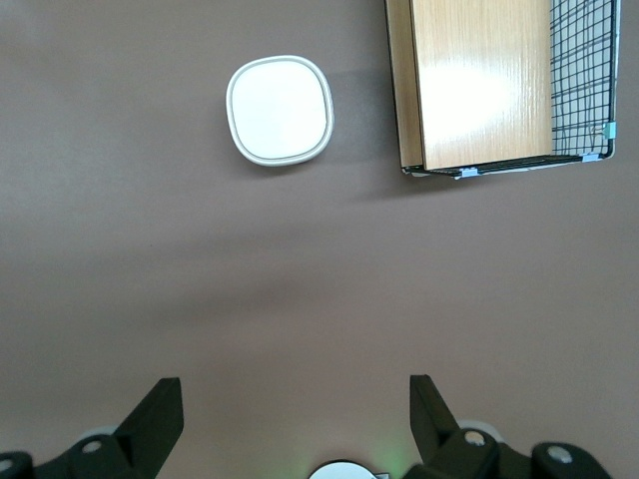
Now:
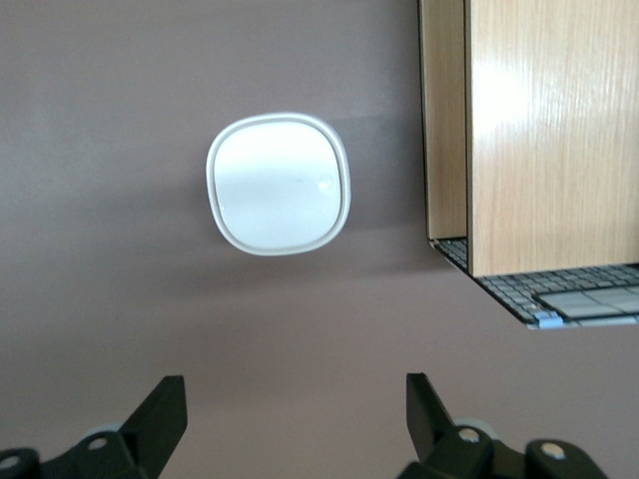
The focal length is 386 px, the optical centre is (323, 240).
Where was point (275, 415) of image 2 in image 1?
[283, 327]
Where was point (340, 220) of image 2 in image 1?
[326, 135]
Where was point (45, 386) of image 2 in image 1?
[93, 307]
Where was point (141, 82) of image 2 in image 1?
[171, 51]
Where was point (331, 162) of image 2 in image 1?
[318, 90]
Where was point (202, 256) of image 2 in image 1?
[220, 190]
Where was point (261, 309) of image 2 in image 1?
[269, 234]
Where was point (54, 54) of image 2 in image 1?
[104, 32]
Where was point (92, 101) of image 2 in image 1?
[133, 67]
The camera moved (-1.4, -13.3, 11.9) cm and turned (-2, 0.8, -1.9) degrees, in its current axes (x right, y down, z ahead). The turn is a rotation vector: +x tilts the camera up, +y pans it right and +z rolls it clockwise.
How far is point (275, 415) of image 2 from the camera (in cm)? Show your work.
Same point in image 1: (283, 327)
Lens distortion: small
Corrected for the turn = (283, 327) rotated by (2, -0.8, 1.9) degrees = (275, 312)
Shift in y = 312 - 415 = -103 px
Pixels from centre = 312 - 240 = 72 px
Depth = (focal length · move down - pixels from centre · move ahead) / shift = (386 · (-13.3) - 72 · 11.9) / (-103) = (-5133.8 - 856.8) / (-103) = -5990.6 / (-103) = 58.2 cm
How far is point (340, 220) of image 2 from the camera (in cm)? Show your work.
Same point in image 1: (326, 135)
Lens distortion: small
Corrected for the turn = (326, 135) rotated by (2, -0.8, 1.9) degrees = (324, 120)
Shift in y = 120 - 220 = -100 px
Pixels from centre = 120 - 240 = -120 px
Depth = (focal length · move down - pixels from centre · move ahead) / shift = (386 · (-13.3) - (-120) · 11.9) / (-100) = (-5133.8 - (-1428)) / (-100) = -3705.8 / (-100) = 37.1 cm
